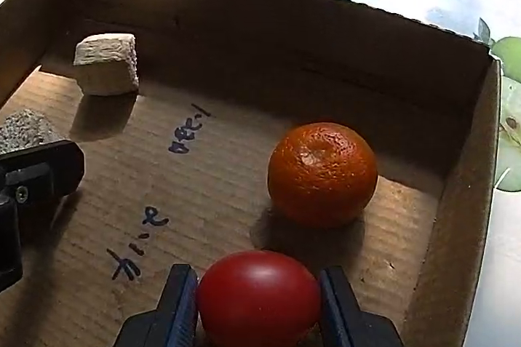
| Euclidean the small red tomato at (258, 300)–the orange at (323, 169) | 4 centimeters |
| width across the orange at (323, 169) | 3 centimeters |
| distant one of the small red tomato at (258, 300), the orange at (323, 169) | The orange |
